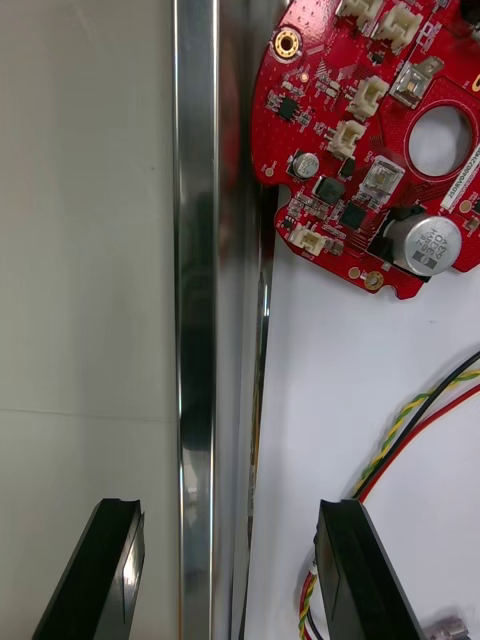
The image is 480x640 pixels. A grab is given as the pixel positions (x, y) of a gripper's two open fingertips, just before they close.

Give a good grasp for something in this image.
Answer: [[384, 299], [436, 173]]

